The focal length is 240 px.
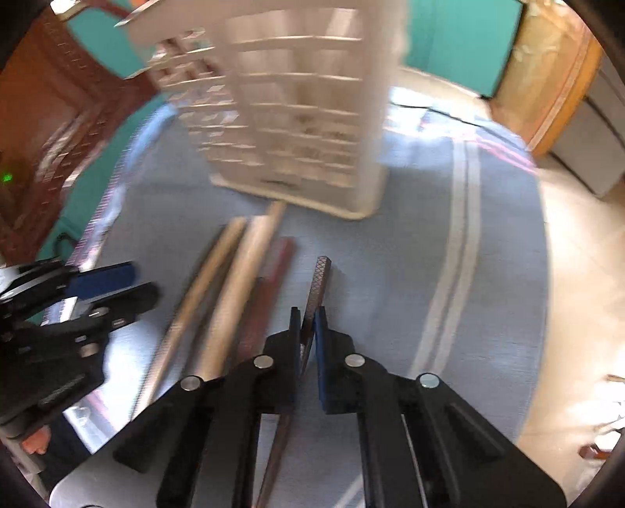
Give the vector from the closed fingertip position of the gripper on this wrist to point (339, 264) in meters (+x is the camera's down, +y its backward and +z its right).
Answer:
(-0.030, -0.035, 0.021)

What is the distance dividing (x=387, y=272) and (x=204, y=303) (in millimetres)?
132

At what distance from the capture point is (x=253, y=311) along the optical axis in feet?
0.516

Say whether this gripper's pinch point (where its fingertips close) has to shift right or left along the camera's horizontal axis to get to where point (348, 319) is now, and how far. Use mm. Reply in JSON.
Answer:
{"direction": "right", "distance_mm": 25}

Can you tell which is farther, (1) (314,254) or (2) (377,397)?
(1) (314,254)

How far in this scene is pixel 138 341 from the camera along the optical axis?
0.500 feet

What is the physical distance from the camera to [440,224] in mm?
163

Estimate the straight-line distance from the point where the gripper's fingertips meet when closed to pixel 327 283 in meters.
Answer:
0.038

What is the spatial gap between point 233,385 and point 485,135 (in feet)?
1.019

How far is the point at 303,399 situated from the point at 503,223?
8.28 inches

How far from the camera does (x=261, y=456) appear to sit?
11.8cm

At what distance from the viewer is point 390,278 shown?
156 mm

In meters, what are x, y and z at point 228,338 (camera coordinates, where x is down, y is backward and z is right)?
(0.056, -0.150, -0.054)

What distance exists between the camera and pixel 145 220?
0.629 ft

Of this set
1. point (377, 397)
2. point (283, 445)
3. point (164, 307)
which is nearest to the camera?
point (377, 397)

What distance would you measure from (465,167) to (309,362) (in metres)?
0.210

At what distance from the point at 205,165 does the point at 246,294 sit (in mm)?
136

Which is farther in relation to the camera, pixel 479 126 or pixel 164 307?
pixel 479 126

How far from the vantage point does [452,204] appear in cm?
16.7

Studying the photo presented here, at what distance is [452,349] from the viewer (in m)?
0.132

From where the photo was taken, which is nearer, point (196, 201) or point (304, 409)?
point (304, 409)

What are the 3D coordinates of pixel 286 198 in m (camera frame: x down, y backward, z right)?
(-0.044, -0.183, -0.017)

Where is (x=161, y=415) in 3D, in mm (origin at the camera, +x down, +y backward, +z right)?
(47, -49, -43)

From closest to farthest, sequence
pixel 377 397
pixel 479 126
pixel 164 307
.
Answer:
pixel 377 397 < pixel 164 307 < pixel 479 126

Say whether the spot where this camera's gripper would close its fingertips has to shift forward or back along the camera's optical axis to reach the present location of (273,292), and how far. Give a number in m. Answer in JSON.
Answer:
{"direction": "forward", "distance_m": 0.032}

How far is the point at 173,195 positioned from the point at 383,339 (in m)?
0.215

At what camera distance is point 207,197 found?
0.642 ft
